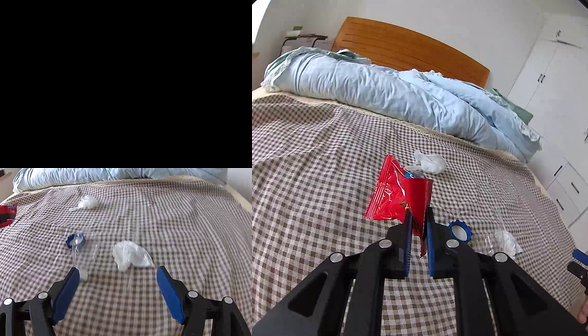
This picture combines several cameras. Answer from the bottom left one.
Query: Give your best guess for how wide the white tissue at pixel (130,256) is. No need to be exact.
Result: 7 cm
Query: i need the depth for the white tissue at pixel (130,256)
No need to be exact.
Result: 27 cm
